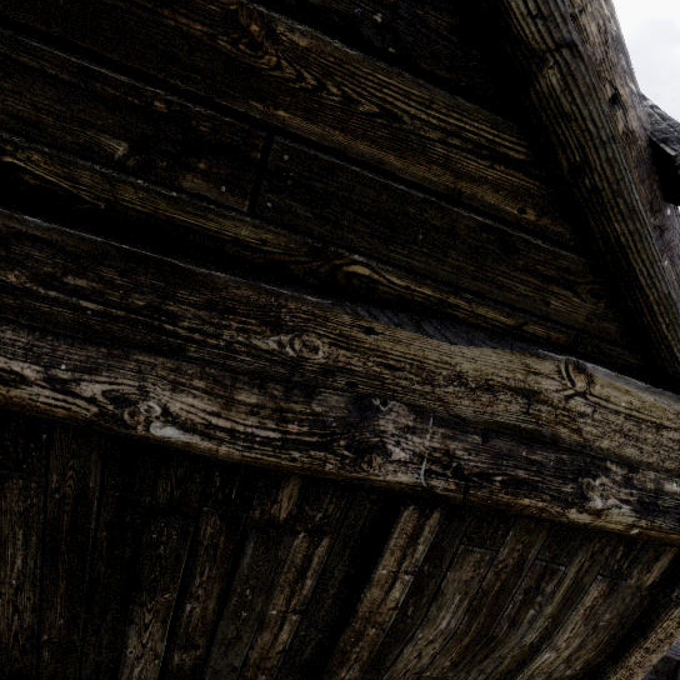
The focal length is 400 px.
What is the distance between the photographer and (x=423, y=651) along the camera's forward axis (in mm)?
2578

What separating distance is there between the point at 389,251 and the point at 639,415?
150cm

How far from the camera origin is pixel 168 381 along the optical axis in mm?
1574

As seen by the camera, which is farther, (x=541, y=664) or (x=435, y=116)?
(x=541, y=664)

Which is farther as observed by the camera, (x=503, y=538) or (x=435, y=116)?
(x=503, y=538)

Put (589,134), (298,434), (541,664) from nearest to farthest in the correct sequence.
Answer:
(589,134)
(298,434)
(541,664)

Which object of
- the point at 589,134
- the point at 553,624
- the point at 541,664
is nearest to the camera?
the point at 589,134

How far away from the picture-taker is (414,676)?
2736mm

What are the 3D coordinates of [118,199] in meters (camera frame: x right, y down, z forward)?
(-0.79, -0.50, 1.40)

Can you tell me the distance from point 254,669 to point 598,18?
3.55 m

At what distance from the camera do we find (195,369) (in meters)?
1.60

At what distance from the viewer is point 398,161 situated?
138 centimetres

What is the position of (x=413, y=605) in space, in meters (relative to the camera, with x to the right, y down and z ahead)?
(0.43, 1.57, 2.36)

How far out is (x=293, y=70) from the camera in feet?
4.00

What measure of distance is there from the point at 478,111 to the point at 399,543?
1922 mm

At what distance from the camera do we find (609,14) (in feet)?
3.79

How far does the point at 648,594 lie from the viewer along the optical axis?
8.49 ft

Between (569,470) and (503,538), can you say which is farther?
(503,538)

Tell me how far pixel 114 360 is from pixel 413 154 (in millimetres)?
1348

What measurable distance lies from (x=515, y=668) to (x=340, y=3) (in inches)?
150

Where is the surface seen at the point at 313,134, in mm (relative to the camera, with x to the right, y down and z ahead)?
(-90, -673, 1318)

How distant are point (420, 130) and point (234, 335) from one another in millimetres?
990

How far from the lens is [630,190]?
4.50 ft
